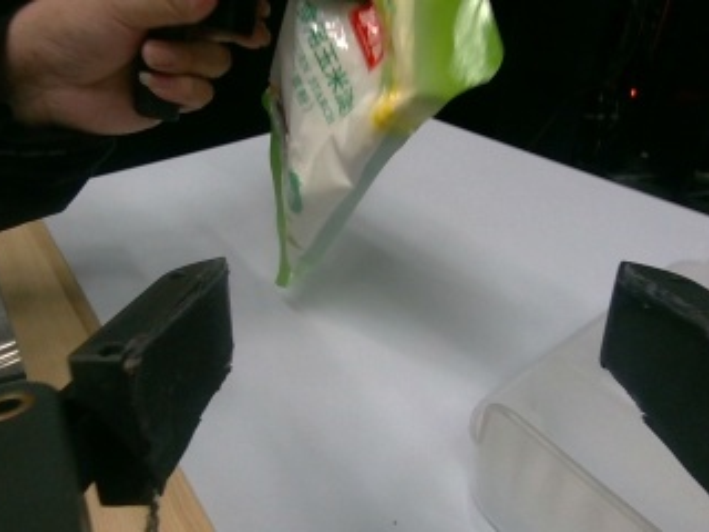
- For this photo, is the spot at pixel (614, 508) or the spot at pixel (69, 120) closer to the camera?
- the spot at pixel (614, 508)
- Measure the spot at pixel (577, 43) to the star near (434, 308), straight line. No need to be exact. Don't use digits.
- not visible
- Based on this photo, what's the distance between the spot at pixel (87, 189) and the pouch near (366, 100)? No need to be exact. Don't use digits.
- four hundred twenty-five millimetres
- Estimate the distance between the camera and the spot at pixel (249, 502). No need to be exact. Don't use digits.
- two hundred thirty-eight millimetres
